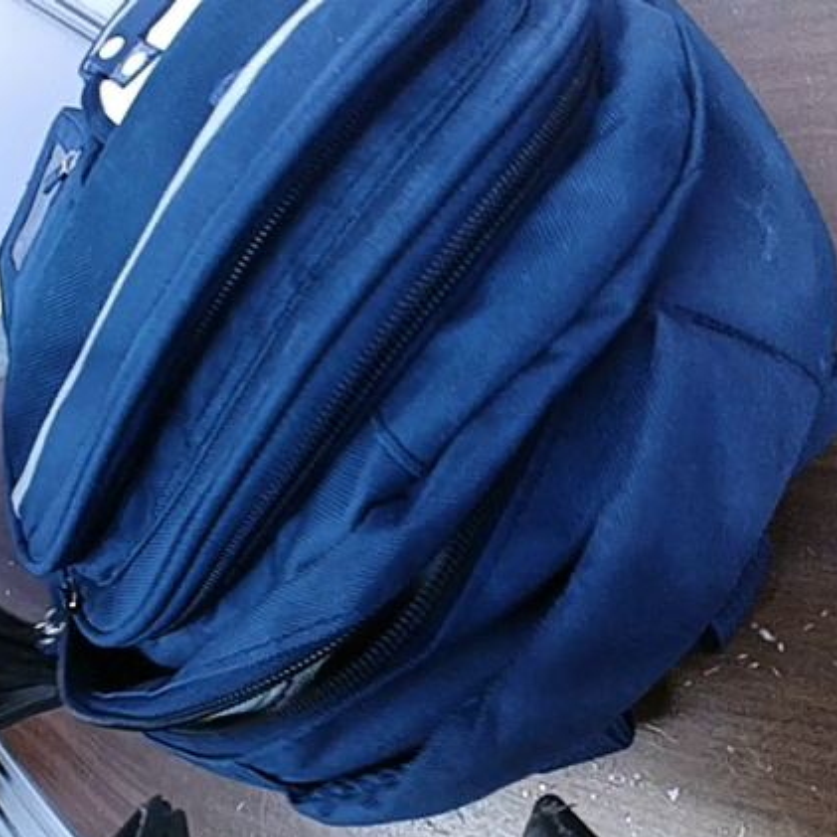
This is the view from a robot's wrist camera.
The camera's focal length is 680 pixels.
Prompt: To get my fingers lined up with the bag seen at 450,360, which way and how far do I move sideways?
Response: 1.9 cm to the right

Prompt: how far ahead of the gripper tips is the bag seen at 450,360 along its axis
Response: 5.8 cm

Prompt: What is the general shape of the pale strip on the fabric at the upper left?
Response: Long, narrow and gently curved.

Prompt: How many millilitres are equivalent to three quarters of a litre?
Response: Three quarters of a litre is equivalent to 750 millilitres.

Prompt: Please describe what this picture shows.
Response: The picture shows a blue fabric backpack with several zippers resting on a brown, wood-look surface, with dark gripper tips visible at the bottom edge.

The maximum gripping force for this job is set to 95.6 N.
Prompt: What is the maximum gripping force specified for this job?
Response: The maximum gripping force is specified as 95.6 N.

